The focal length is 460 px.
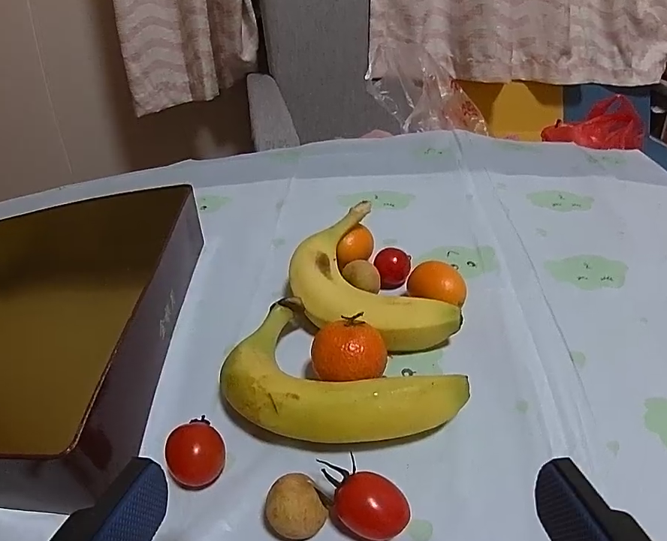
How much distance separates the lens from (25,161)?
4.025ft

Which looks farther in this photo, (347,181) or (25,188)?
(25,188)

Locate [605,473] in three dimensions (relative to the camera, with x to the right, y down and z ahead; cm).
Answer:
(13.4, 9.7, 18.2)

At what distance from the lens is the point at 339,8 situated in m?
0.956

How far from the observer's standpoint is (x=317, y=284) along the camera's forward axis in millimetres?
286

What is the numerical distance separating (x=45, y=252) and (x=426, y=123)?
1.978ft

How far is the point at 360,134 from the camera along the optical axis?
1.082 m

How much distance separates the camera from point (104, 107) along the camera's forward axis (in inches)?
47.41

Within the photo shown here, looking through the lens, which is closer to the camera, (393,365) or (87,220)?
(393,365)

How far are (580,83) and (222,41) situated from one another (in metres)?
0.933

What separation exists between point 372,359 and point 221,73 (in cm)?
106.5

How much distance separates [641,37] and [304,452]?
4.877ft

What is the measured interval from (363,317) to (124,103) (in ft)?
4.146

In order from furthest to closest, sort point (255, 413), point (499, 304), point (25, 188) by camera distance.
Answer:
point (25, 188) → point (499, 304) → point (255, 413)

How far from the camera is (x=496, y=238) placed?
36.3 centimetres

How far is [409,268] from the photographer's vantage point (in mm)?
317

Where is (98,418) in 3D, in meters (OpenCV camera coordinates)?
(-0.107, 0.064, 0.181)

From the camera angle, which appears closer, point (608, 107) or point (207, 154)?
point (608, 107)

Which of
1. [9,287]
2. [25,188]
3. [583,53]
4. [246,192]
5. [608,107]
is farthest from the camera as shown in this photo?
[25,188]

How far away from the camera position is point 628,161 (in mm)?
504

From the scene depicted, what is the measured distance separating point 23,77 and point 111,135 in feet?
1.202

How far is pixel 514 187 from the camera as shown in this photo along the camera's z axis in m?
0.438

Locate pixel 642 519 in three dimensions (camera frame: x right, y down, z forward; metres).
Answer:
(0.146, 0.113, 0.157)
